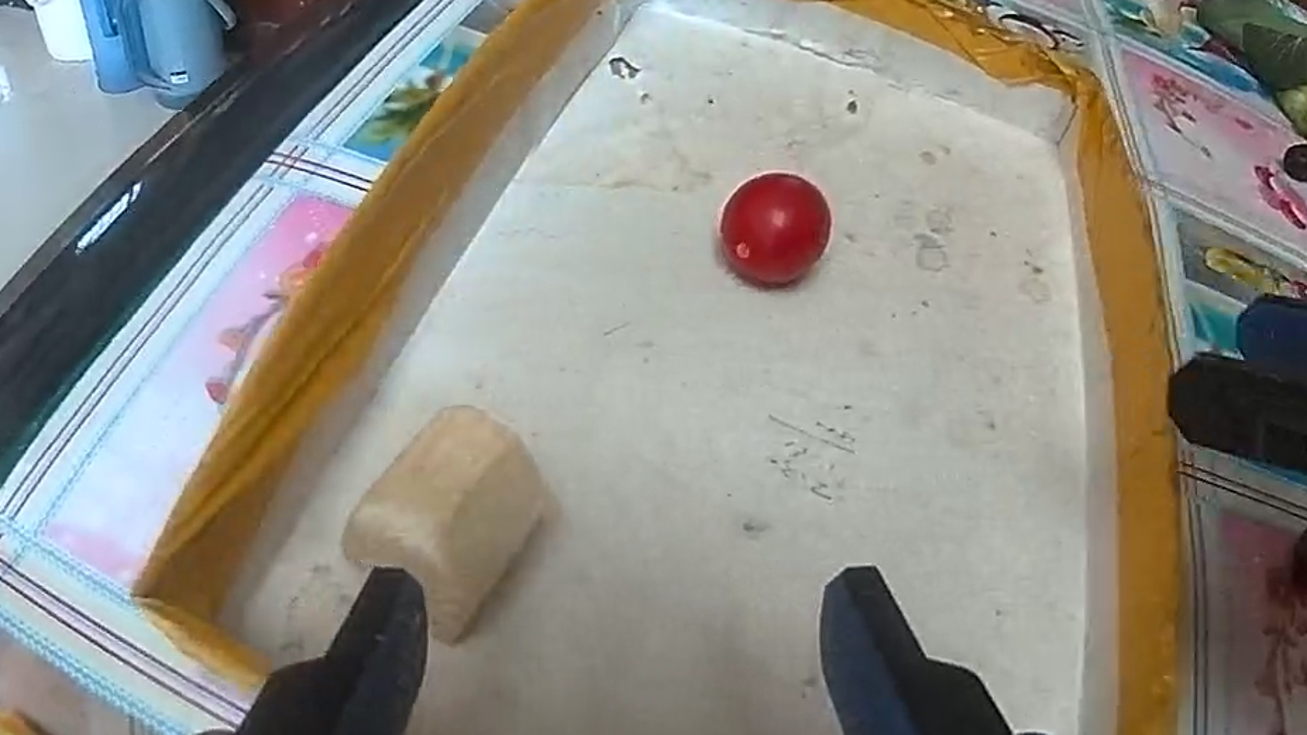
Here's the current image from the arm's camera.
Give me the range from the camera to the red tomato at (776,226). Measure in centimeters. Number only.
22.7
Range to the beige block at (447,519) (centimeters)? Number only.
15.1
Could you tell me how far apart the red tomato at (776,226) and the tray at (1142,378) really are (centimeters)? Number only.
10.7
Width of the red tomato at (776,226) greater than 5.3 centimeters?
no
